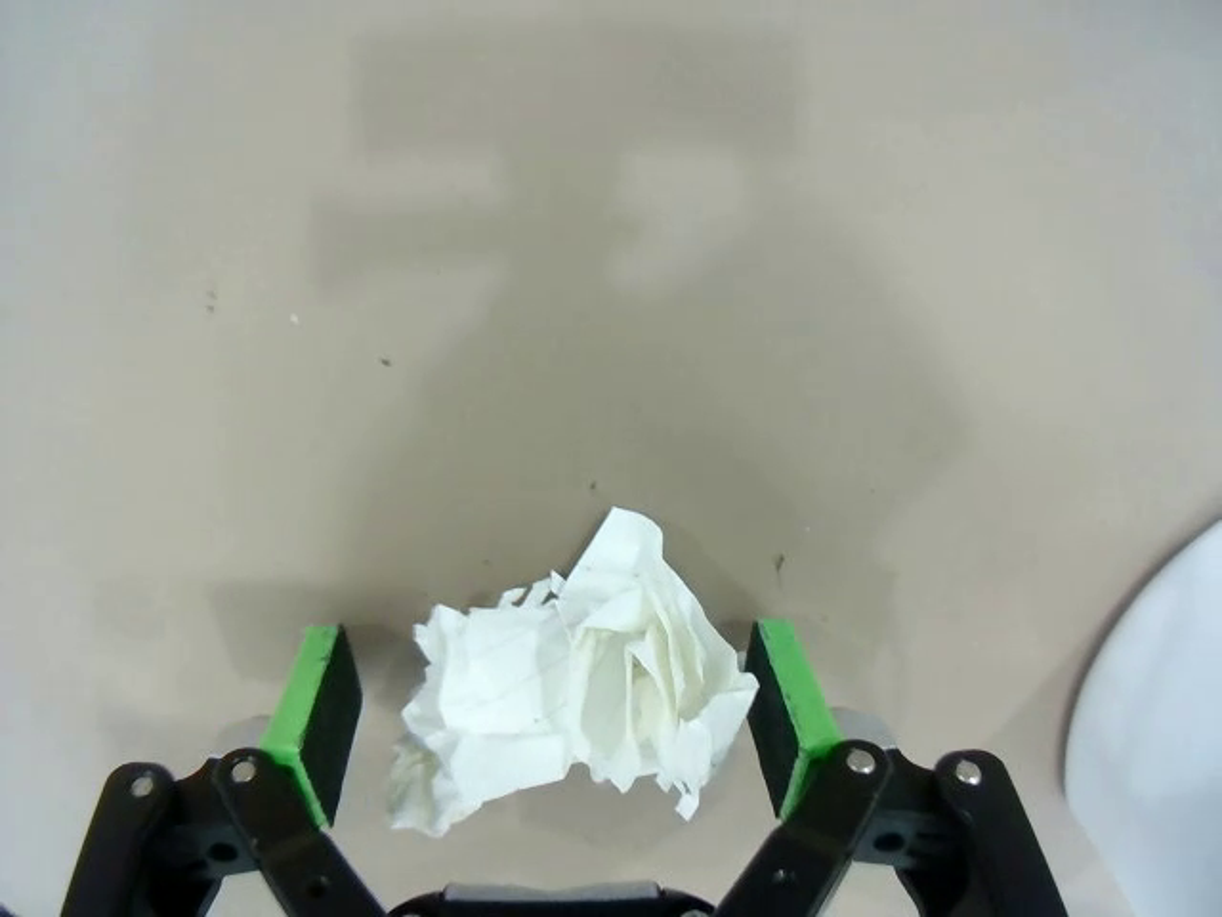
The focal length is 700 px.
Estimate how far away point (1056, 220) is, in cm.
11.7
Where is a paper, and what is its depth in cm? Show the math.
Location: (600, 667)
Edges: (424, 680), (736, 656)
Span in pixels = √((736 − 424)² + (680 − 656)²) = 313 px
Physical span ≈ 5.8 cm
Depth = focal length × physical span / span in pixels = 700 × 5.8 / 313 = 13.0 cm
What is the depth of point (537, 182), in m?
0.111
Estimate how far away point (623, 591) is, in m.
0.129
